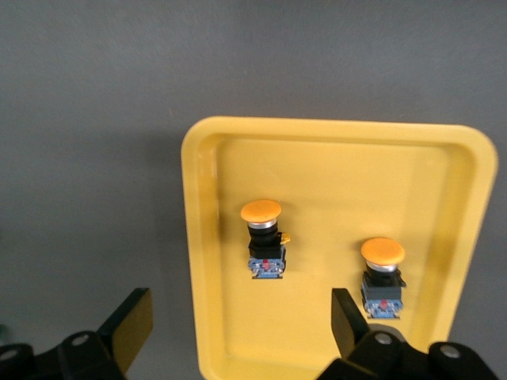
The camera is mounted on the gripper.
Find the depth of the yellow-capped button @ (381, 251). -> 29.0 cm
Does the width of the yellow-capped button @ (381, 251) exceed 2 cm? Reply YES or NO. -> YES
